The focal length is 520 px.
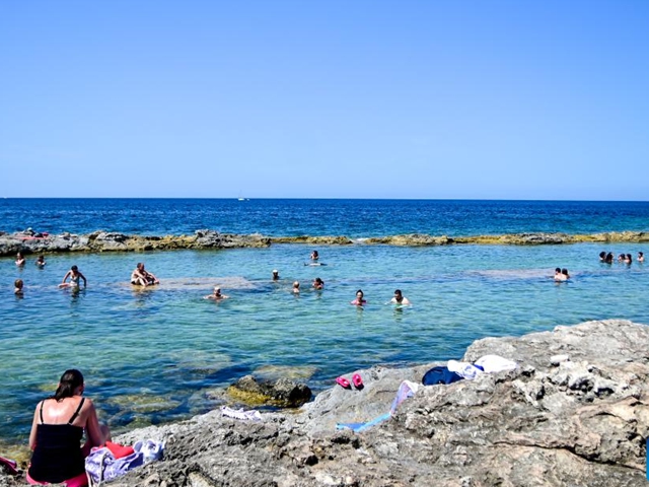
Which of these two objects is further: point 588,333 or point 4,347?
point 4,347

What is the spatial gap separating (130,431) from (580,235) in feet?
195

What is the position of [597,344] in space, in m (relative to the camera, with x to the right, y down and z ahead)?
(5.29, 1.96, 10.34)

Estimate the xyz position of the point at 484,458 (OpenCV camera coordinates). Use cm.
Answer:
(161, 217, 535)

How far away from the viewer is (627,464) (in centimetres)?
515

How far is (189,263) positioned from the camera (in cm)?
3628

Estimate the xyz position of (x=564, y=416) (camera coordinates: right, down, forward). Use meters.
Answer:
(2.55, 1.84, 5.66)

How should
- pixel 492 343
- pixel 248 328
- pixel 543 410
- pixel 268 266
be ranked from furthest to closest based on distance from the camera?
pixel 268 266 → pixel 248 328 → pixel 492 343 → pixel 543 410

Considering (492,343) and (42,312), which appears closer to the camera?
(492,343)

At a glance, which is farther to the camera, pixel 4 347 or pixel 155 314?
pixel 155 314

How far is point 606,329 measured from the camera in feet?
35.6

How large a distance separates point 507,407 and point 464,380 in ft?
2.52

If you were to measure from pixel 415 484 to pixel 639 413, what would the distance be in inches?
98.1

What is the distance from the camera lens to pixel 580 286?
28180mm

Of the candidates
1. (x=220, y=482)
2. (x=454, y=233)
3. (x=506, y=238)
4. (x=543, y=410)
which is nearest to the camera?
(x=220, y=482)

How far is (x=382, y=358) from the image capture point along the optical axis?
49.1ft

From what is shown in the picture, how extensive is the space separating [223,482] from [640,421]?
13.6 ft

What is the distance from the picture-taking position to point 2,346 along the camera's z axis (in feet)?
51.1

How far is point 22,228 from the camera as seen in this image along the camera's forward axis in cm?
6565

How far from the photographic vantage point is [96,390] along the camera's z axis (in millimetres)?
11987

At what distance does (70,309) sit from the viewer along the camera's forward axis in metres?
21.3

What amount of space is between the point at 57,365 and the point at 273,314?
345 inches

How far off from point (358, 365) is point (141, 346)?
6.75 metres
